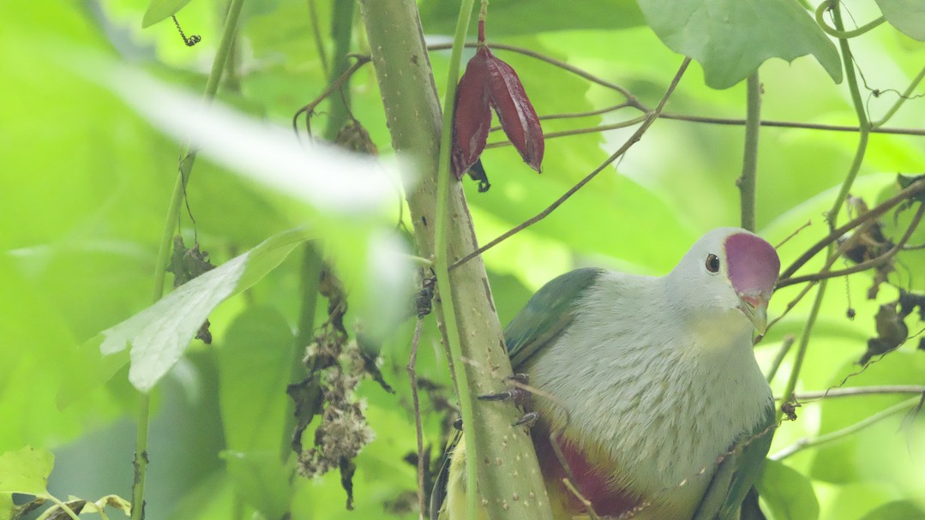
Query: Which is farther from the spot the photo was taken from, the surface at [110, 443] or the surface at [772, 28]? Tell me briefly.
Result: The farther one is the surface at [110, 443].
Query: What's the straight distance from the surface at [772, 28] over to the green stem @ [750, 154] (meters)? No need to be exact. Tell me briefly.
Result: Just about 0.12 meters.
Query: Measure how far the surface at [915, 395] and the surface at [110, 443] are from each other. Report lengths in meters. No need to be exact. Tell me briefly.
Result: They're about 0.35 meters apart.
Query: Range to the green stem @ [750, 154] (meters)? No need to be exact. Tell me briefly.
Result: The camera is 0.52 meters from the green stem @ [750, 154].
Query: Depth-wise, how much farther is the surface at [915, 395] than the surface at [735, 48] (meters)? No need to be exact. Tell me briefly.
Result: 0.16 meters more distance.
